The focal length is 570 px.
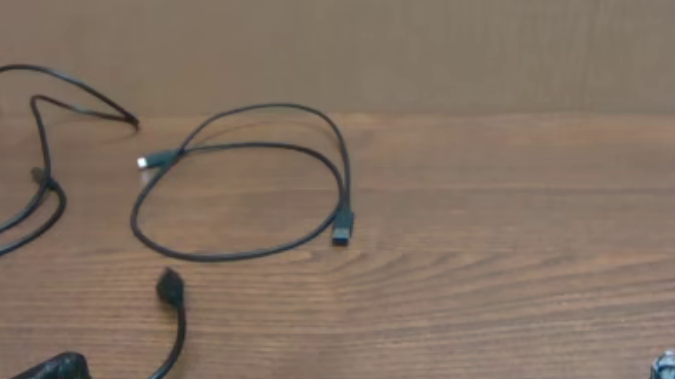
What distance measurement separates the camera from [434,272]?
0.38m

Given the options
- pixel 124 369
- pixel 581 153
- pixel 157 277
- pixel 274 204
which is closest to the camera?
pixel 124 369

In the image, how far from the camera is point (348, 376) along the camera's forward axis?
1.012ft

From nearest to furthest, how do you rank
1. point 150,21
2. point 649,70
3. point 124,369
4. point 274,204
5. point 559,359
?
point 559,359 → point 124,369 → point 274,204 → point 649,70 → point 150,21

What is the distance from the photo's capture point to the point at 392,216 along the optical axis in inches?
17.43

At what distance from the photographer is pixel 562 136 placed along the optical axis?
54.4cm

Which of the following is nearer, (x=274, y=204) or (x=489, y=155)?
(x=274, y=204)

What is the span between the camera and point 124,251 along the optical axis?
0.43m

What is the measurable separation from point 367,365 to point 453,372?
0.05 m

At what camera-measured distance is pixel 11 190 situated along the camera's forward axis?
52.7 cm

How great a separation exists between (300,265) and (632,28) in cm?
41.2

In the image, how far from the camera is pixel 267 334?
0.34 metres

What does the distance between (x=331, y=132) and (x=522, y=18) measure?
0.23 m

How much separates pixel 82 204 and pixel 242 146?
15.4 cm

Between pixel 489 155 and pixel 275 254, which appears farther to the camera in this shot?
pixel 489 155

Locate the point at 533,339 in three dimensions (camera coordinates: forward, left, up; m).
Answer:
(0.320, -0.114, -0.087)

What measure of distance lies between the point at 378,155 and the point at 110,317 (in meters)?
0.27

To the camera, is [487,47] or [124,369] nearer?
[124,369]

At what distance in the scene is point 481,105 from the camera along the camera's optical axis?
1.978 ft

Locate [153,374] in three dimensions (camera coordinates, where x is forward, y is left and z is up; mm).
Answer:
(303, 96, -97)

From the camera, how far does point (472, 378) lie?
0.986 feet

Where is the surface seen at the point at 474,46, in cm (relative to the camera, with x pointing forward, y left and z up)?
(57.4, -14.1, 14.8)

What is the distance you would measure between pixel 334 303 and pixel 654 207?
0.26 m
